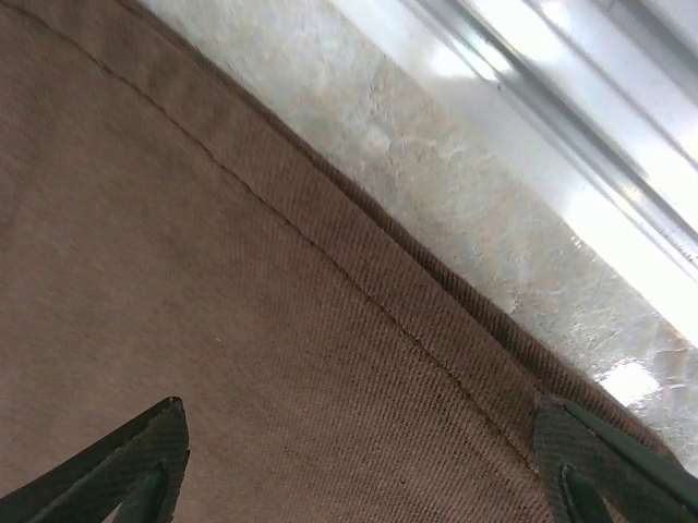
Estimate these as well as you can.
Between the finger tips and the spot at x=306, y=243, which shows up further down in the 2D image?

The finger tips

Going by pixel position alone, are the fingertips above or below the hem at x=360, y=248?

Below

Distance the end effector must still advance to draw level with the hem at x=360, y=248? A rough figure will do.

About 1in

